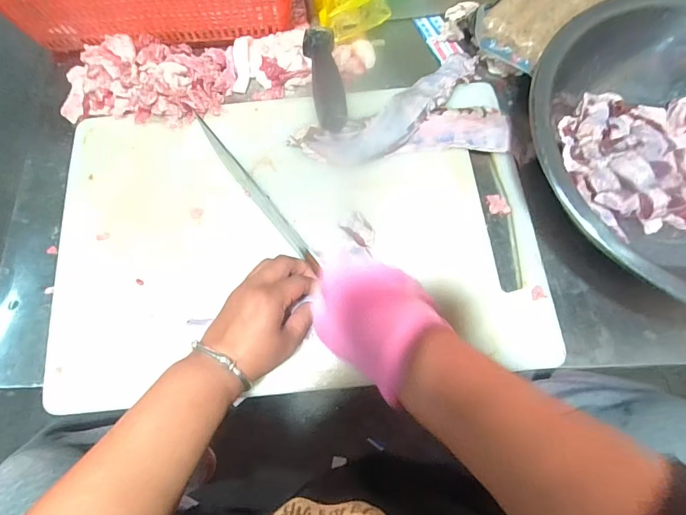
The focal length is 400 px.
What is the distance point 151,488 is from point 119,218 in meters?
0.273

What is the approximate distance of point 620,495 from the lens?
19.7cm

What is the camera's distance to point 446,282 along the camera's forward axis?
0.406 metres

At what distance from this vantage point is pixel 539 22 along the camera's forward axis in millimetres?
483

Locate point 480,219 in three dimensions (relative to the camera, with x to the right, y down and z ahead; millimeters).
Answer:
(140, -40, 429)

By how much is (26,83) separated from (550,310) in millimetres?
1244

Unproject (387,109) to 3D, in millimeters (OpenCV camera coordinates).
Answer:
(44, -152, 420)

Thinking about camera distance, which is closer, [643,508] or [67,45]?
[643,508]

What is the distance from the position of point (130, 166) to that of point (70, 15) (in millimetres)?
176

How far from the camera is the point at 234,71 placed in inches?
18.47

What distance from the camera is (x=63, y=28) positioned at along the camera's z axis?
0.437 meters

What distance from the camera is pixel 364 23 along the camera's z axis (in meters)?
0.472

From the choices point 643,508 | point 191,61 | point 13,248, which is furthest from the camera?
point 191,61

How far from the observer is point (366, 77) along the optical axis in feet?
1.578

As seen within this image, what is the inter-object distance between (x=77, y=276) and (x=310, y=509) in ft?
0.985

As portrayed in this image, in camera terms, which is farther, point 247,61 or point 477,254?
point 247,61

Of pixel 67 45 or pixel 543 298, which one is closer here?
pixel 543 298

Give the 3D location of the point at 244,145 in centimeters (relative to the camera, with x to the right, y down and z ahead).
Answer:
(-10.8, -12.2, 43.6)

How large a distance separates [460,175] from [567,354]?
20.2 centimetres

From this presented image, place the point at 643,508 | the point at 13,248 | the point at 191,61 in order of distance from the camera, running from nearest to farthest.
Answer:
1. the point at 643,508
2. the point at 13,248
3. the point at 191,61

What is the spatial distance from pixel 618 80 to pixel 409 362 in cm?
42.7

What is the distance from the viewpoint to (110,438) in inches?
9.79

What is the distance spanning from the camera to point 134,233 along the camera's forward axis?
1.310 ft
